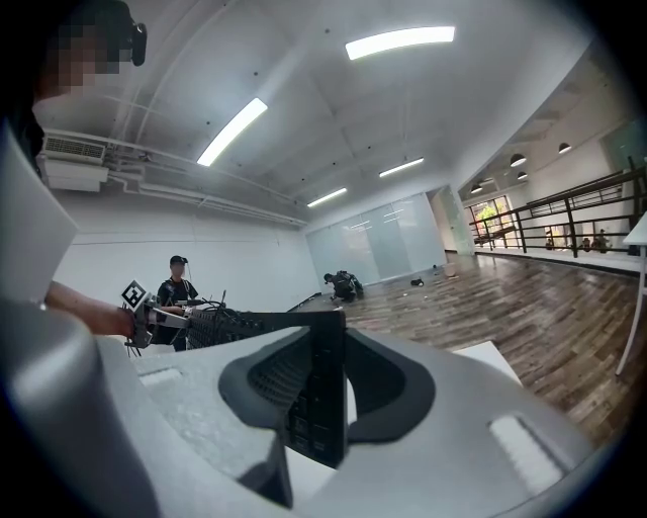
> How much further from the lens than pixel (266,256) is pixel (383,260)?
~0.7 meters
> Say how far pixel (389,268) is from pixel (318,255).
~2.2 meters
> How far off is pixel (281,192) from pixel (428,177)?
~4.2 meters
> I need to know if pixel (281,192) is closer than 3 meters to the camera.
No
> Give me the depth of pixel (428,177).
~3.6 meters
> Looking at this photo, what's the depth of pixel (259,257)?
~3.3 meters
> Is the gap between the camera and pixel (318,255) smaller than 8.7 meters?
Yes
